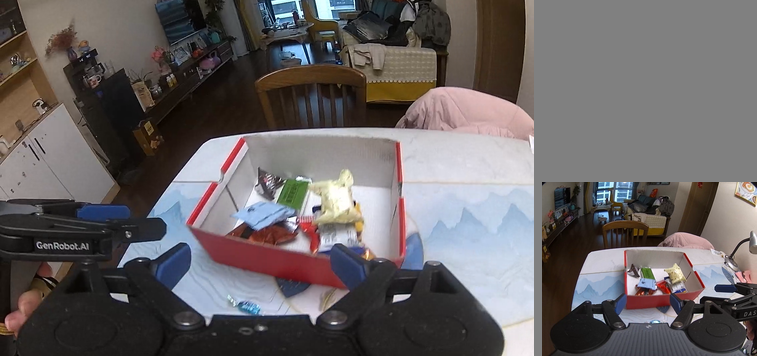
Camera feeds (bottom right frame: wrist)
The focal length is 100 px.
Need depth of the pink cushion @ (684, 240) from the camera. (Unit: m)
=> 0.869 m
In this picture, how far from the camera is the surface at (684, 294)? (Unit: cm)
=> 30.5 cm
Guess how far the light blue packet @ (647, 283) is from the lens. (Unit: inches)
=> 13.4 in
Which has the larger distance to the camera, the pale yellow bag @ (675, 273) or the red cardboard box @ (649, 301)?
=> the pale yellow bag
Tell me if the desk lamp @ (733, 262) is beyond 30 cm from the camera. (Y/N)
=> Y
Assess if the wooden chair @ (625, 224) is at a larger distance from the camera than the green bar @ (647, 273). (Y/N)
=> Y
